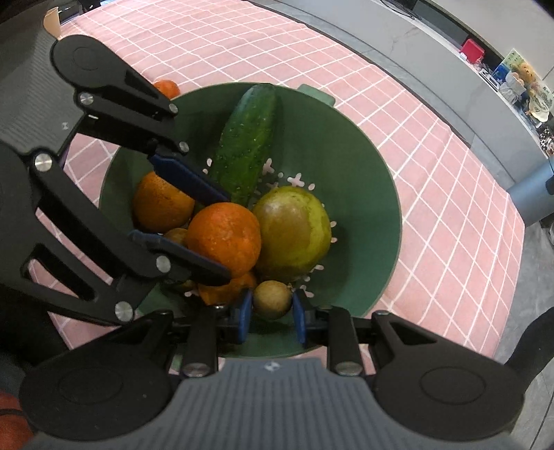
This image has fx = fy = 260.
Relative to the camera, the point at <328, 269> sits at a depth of 21 centimeters.
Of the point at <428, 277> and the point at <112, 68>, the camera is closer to the point at <112, 68>.
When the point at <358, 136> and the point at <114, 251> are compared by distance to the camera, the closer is the point at <114, 251>.
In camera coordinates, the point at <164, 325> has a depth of 9 centimeters.
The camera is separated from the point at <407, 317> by 22 centimeters.
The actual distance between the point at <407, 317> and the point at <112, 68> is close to 30 centimeters.
